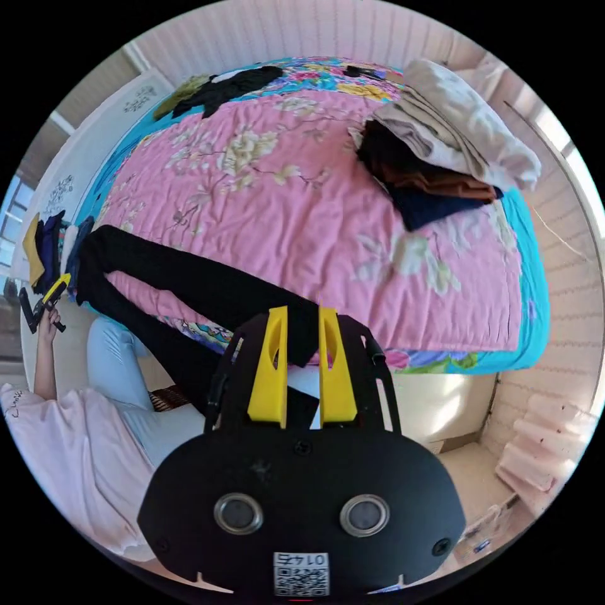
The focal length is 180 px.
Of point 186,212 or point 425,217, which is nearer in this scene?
point 425,217

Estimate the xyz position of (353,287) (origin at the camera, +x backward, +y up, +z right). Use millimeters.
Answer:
(-267, 32, 79)

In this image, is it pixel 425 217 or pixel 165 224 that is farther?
pixel 165 224

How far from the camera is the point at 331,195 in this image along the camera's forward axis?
11.05 inches

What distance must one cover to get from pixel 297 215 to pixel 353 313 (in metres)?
0.190

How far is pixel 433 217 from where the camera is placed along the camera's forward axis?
245 mm

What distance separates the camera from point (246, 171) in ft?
1.021

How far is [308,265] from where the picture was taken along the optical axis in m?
0.272

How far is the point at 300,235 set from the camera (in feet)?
0.917

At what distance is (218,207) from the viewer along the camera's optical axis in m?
0.305

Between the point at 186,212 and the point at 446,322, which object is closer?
the point at 446,322

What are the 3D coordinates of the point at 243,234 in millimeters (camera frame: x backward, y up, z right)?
(-290, 133, -107)

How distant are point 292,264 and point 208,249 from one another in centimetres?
17.0

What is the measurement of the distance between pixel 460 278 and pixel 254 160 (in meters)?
0.502

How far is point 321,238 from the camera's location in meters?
0.275

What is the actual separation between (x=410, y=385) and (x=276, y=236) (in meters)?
0.960

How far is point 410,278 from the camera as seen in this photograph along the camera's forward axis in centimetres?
26.0

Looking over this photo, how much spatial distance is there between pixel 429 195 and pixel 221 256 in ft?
1.290

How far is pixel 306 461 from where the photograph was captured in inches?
1.58

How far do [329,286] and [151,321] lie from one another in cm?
41.9

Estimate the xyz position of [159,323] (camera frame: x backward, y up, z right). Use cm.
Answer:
(-33.4, -3.6, -33.6)
